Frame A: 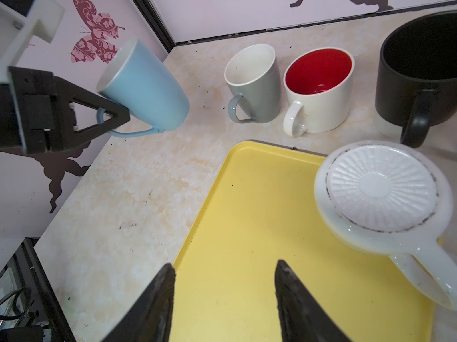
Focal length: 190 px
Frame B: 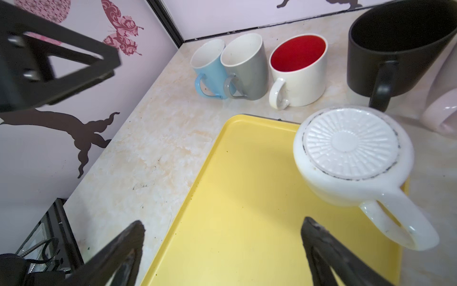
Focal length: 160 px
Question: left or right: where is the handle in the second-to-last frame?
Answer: right

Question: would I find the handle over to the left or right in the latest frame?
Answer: right

